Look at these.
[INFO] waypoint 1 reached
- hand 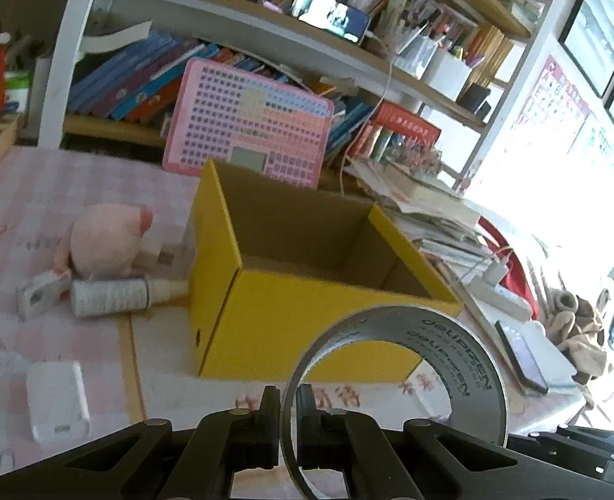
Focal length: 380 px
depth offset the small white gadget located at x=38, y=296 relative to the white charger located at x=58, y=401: 7.0 cm.
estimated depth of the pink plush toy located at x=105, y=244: 32.1 cm.
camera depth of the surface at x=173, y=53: 63.4 cm.
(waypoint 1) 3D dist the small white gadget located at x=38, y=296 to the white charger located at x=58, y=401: 11.6 cm.
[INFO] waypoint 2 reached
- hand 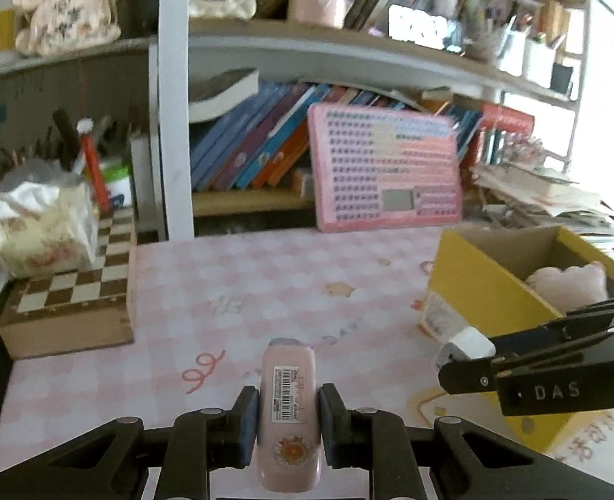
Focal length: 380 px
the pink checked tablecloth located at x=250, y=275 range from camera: 49.4 cm.
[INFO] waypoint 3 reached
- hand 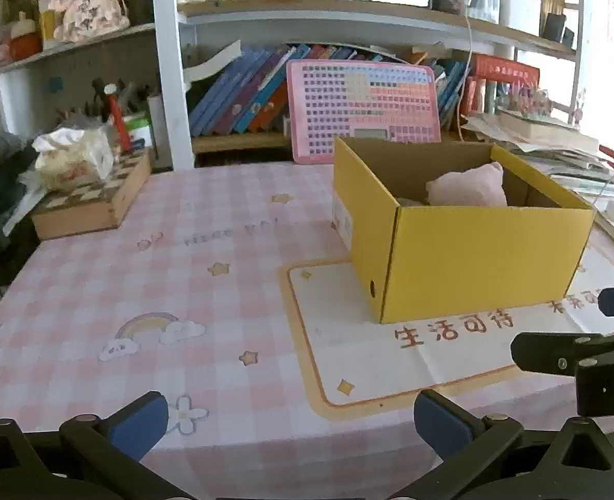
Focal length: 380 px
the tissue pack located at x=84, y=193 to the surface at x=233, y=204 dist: 24.2 cm.
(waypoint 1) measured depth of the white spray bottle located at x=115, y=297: 31.2 cm.
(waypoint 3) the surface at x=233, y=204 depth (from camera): 58.2 cm.
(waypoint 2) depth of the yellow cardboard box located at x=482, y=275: 33.1 cm.
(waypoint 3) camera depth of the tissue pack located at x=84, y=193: 53.3 cm.
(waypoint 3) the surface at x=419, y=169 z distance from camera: 50.3 cm.
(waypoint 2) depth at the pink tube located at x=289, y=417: 12.5 cm.
